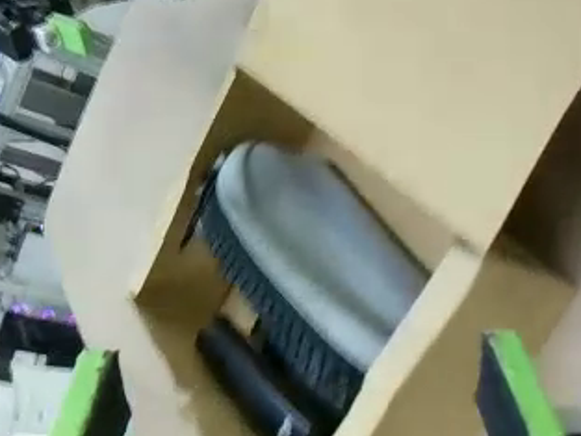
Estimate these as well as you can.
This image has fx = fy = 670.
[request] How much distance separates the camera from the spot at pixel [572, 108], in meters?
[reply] Roughly 0.324m.
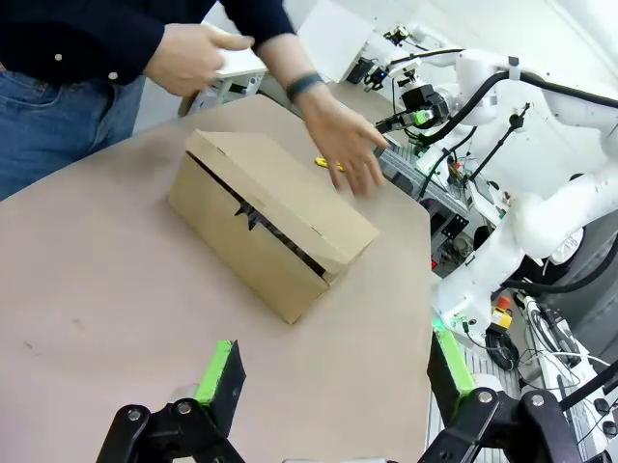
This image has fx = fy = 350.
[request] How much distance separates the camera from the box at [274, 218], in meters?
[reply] Roughly 0.385m.
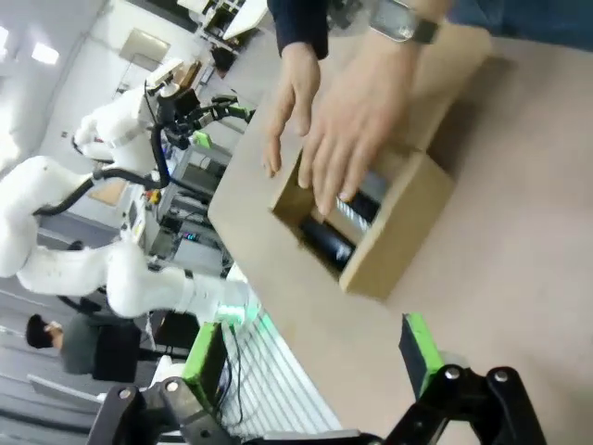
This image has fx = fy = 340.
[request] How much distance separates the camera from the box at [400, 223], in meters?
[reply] Roughly 0.377m.
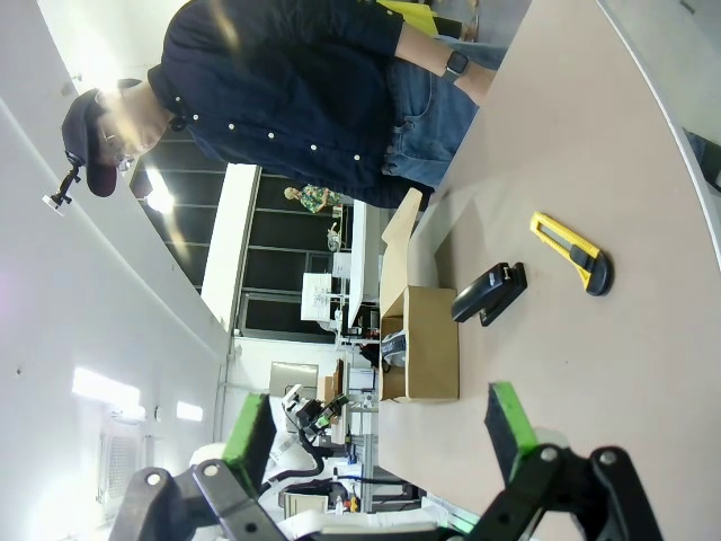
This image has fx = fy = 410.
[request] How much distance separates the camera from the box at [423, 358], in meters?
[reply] Roughly 0.621m.
